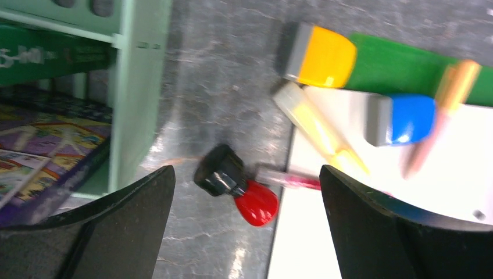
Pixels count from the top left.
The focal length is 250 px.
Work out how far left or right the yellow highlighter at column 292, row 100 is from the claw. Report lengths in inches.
1.4 inches to the right
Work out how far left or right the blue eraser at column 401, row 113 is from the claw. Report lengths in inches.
5.0 inches to the right
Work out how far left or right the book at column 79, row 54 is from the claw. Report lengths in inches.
3.7 inches to the left
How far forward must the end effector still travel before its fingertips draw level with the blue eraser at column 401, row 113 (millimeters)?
66 millimeters
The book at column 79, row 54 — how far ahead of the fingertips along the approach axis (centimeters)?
4.7 centimeters
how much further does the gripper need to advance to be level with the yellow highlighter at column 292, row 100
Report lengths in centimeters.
7.6 centimeters
